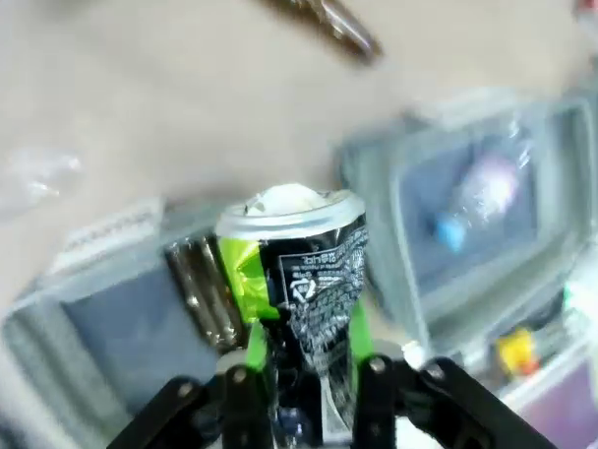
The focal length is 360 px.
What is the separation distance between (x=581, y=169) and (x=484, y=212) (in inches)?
5.62

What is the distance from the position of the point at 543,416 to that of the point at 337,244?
0.864 metres

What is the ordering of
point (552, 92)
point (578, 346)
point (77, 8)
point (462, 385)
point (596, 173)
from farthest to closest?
point (578, 346)
point (552, 92)
point (596, 173)
point (77, 8)
point (462, 385)

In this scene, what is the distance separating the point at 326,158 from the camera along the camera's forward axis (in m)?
0.345

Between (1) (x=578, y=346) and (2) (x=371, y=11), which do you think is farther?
(1) (x=578, y=346)

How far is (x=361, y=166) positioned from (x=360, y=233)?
6.97 inches

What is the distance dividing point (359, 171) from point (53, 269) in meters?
0.274

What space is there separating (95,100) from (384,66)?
11.42 inches

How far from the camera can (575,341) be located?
2.114 feet

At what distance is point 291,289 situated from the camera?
0.115m

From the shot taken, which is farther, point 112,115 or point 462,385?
point 112,115

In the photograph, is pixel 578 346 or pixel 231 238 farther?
pixel 578 346

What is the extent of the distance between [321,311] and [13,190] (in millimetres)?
352

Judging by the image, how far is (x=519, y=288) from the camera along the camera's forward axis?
350 mm

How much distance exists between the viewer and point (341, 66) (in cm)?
33.2

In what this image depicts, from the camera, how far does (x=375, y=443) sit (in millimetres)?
78

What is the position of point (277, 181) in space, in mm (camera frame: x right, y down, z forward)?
(-20, -41, 340)

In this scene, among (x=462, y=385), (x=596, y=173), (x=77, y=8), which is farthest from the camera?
(x=596, y=173)

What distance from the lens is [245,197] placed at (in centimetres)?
33.4

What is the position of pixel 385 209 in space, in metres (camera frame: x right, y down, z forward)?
(0.063, -0.011, 0.256)

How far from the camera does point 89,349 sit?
32.7 cm

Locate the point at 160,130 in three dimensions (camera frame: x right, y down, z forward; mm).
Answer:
(-129, -88, 310)

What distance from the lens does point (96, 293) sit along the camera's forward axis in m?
0.318
